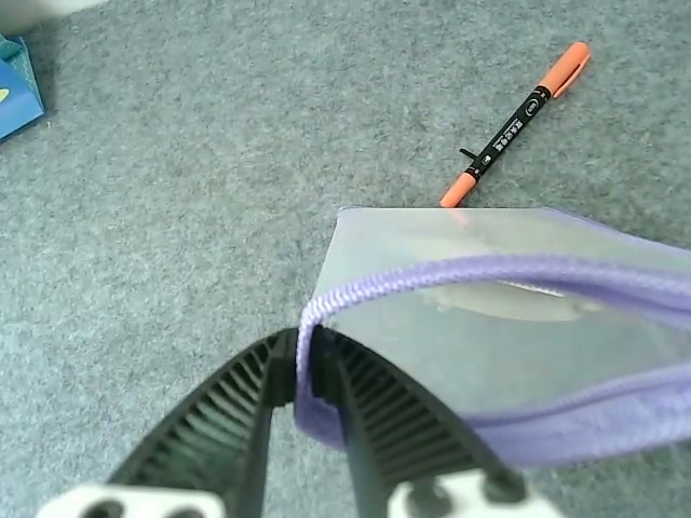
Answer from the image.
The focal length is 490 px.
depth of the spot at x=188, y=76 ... 29 centimetres
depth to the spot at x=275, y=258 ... 28 centimetres
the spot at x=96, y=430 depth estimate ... 28 centimetres
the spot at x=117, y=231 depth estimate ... 29 centimetres
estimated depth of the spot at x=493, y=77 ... 27 centimetres
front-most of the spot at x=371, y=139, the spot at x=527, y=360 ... the spot at x=527, y=360
